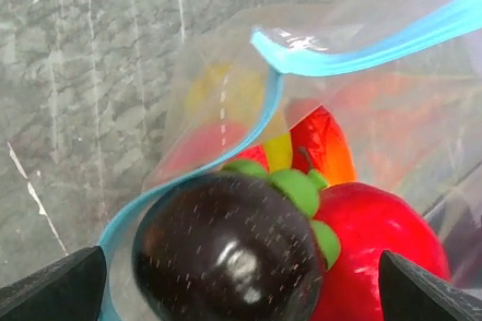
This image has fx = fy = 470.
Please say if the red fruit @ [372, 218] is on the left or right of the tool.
right

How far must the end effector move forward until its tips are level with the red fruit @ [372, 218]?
0.03 metres

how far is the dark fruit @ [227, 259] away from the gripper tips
0.02 metres

